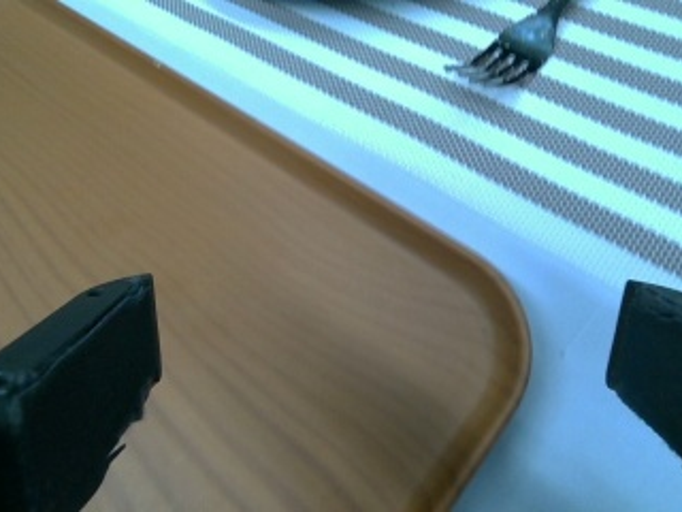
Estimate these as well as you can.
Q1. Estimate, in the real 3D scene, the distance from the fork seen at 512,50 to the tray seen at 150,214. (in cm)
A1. 16.4 cm.

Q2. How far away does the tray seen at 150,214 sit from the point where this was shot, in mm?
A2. 177 mm.

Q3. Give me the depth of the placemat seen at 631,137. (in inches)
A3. 6.7 in.

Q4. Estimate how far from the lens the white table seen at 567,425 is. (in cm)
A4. 13.1 cm.

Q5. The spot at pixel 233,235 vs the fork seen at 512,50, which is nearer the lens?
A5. The spot at pixel 233,235.

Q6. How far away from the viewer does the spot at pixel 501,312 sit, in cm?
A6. 13.7 cm.

